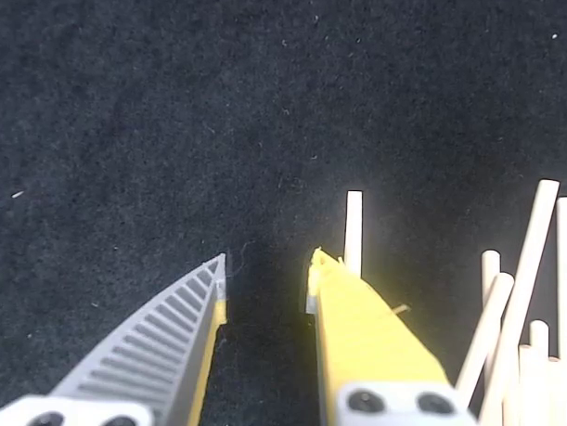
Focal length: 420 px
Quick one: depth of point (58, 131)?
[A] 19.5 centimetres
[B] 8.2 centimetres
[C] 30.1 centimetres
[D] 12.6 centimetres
D
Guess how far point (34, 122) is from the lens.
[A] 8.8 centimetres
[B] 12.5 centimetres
B
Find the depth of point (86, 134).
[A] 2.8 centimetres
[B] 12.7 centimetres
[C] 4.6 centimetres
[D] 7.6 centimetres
B
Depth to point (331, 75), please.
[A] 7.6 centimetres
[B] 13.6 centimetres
B
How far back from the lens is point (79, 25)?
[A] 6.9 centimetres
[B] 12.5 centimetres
B
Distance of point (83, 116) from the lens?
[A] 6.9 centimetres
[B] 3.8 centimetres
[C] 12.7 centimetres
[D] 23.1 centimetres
C
